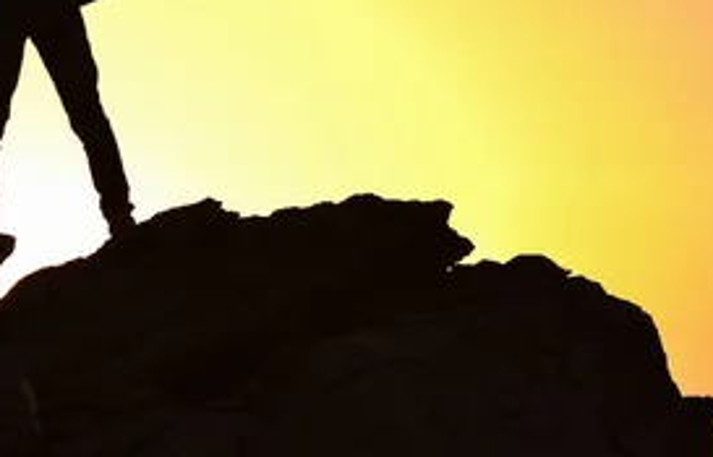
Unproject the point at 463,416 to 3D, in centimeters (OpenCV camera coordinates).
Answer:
(99, 174, 2559)

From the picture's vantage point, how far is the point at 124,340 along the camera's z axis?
25240 mm

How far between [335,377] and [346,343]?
43 centimetres

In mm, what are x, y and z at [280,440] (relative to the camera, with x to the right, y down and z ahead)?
(-680, 1900, 24934)

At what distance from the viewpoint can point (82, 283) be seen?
84.0ft

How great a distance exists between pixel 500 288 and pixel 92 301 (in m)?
4.27

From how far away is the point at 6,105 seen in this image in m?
26.8

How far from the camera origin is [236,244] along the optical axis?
26289mm

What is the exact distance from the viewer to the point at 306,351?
25836 millimetres

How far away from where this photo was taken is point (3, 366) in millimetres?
23940

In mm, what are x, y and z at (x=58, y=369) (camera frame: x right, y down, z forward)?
(-2667, 1263, 24860)

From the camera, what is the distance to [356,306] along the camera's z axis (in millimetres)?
26792

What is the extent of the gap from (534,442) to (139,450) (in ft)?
12.5

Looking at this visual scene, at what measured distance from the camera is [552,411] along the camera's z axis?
85.5 ft

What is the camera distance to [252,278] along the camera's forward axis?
26138 mm

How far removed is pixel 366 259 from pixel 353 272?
19cm

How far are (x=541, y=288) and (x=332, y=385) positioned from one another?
285 cm

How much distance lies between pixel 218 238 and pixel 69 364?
84.6 inches
